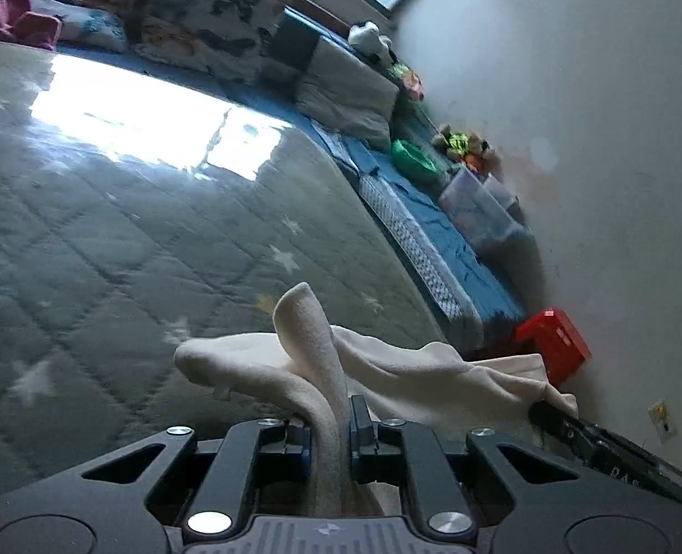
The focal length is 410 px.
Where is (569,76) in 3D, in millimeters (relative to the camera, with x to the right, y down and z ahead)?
(1230, -1097, 1789)

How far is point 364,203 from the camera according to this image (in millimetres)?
1701

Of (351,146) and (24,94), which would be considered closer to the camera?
(24,94)

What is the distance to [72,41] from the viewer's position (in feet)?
3.214

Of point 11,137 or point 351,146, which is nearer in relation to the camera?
point 11,137

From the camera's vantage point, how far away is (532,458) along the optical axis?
0.262ft

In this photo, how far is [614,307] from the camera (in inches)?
63.55

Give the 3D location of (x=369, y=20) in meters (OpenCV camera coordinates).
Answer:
(0.211, -1.854, 2.566)

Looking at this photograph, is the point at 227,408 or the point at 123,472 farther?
the point at 227,408

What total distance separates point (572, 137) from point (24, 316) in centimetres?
224.0

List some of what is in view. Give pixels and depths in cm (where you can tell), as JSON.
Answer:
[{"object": "tabletop", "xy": [51, 226], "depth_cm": 20.4}, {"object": "cream-white garment", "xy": [400, 370]}]

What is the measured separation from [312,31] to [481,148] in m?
1.066

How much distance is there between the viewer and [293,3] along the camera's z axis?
202.8 cm

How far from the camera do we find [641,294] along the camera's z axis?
1.525 metres

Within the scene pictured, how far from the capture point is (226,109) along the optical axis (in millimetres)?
471

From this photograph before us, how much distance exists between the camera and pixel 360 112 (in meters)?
2.027

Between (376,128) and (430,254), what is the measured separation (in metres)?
0.867

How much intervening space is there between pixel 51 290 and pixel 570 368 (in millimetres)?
1738
